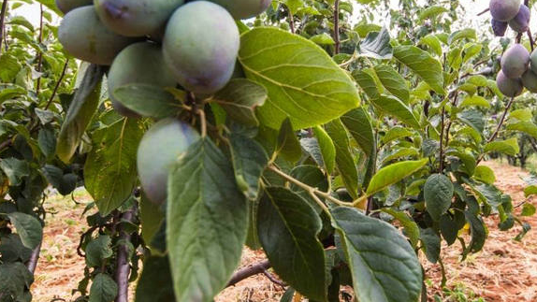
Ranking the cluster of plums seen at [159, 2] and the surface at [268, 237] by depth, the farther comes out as the surface at [268, 237].
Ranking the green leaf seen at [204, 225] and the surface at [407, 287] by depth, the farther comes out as the surface at [407, 287].
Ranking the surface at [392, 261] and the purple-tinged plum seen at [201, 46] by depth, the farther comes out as the surface at [392, 261].
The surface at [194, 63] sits 25.3 centimeters from the camera.
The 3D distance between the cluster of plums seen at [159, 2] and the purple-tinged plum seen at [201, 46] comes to 3.8 centimeters.
